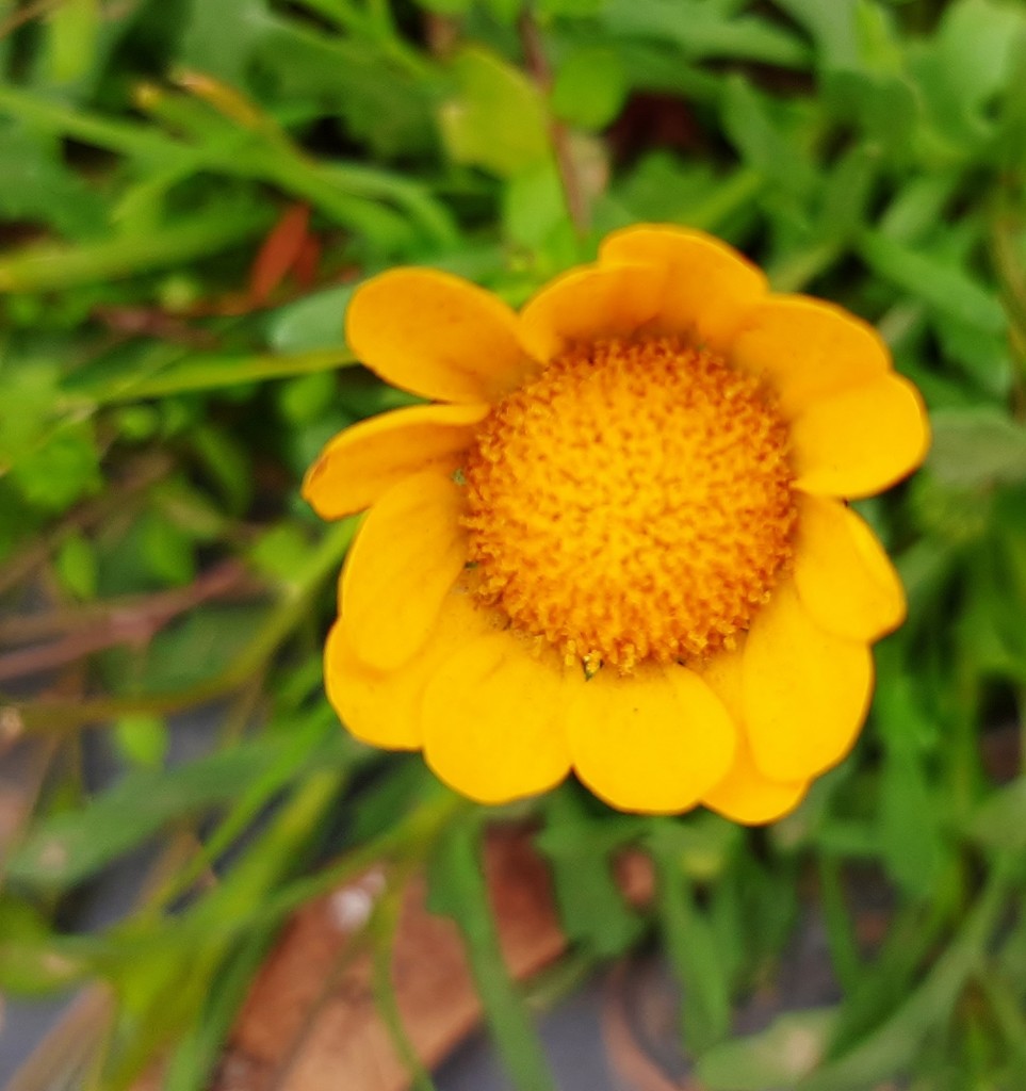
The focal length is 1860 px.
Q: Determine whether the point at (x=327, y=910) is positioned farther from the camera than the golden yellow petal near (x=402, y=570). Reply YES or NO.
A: YES
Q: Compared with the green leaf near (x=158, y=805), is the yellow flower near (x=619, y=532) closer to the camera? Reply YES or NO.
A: YES
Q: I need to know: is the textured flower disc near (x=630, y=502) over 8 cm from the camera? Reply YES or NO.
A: YES
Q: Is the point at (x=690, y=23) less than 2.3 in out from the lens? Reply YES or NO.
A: NO
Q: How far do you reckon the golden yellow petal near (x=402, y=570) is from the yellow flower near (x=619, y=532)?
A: Approx. 1.3 cm
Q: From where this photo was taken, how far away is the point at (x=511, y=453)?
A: Approx. 10.7 cm
